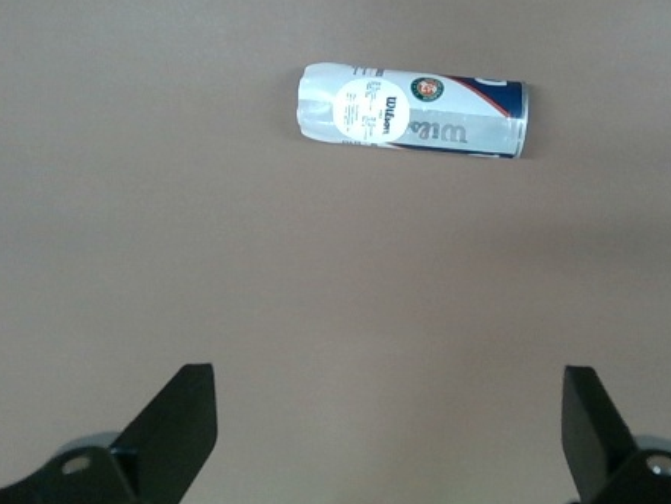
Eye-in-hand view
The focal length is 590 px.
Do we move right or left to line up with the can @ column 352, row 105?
Left

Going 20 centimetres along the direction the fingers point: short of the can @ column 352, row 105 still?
Yes

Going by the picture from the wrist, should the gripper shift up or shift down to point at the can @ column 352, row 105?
Up

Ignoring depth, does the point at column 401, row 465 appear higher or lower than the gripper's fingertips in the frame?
Lower

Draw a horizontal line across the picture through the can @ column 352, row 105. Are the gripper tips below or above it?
Below

